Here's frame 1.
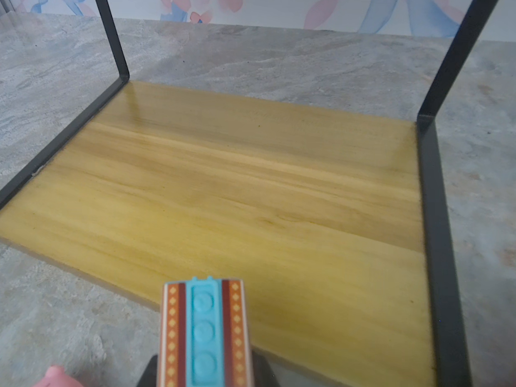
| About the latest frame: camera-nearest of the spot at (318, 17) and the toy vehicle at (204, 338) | toy vehicle at (204, 338) |
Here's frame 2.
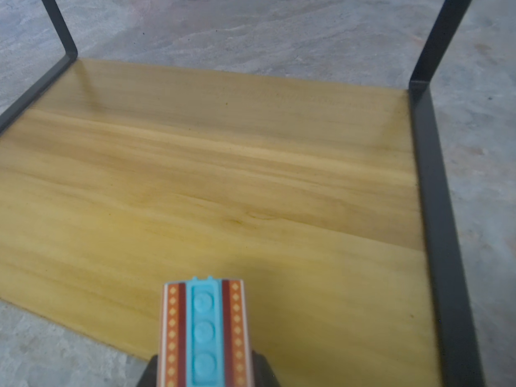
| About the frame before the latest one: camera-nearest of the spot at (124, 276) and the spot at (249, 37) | spot at (124, 276) |
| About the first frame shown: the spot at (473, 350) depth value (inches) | 6.0 |
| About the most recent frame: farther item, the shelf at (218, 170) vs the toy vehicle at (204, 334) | shelf |
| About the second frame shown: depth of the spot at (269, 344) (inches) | 4.3 |
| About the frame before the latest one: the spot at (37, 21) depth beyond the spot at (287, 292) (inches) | 11.6 |
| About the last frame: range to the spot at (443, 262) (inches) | 5.3 |
